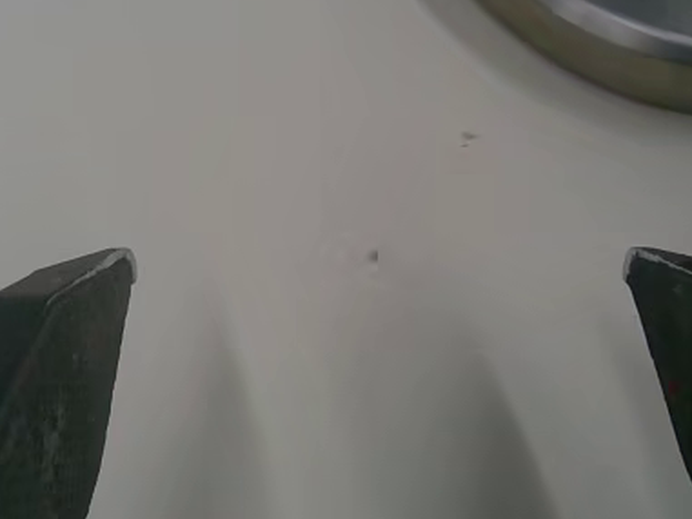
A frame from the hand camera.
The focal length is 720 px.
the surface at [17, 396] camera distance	63 mm.
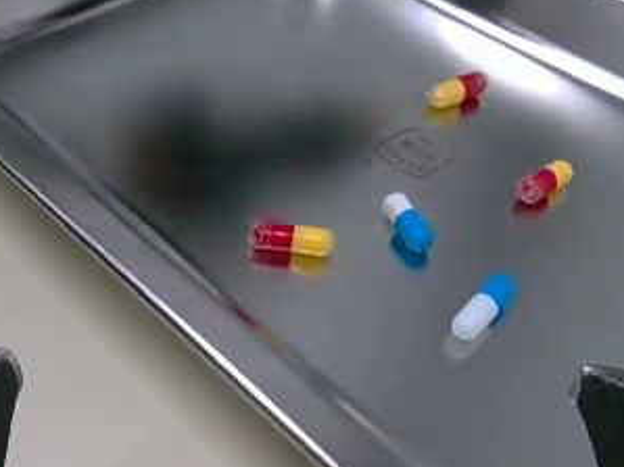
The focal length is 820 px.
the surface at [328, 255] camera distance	215 mm.
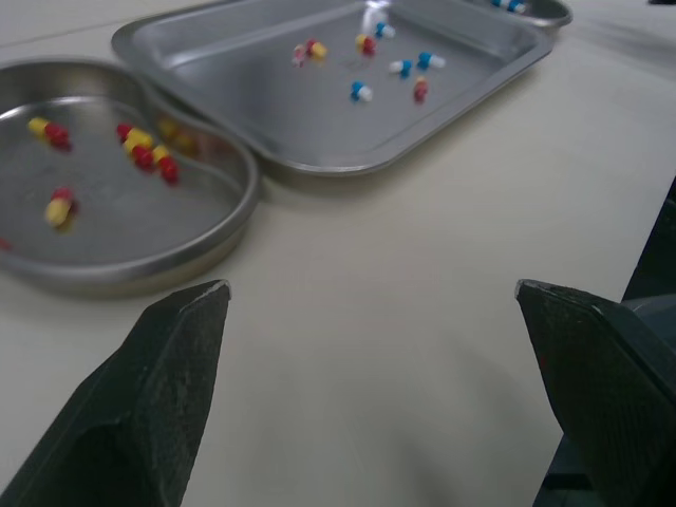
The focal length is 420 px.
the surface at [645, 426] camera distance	60 mm.
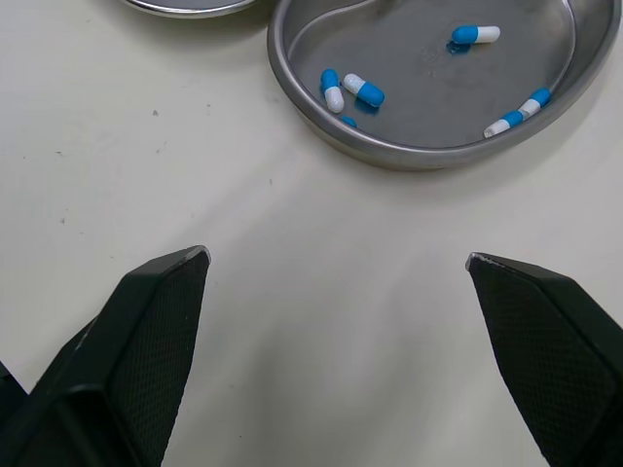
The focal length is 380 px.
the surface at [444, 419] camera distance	125 mm.
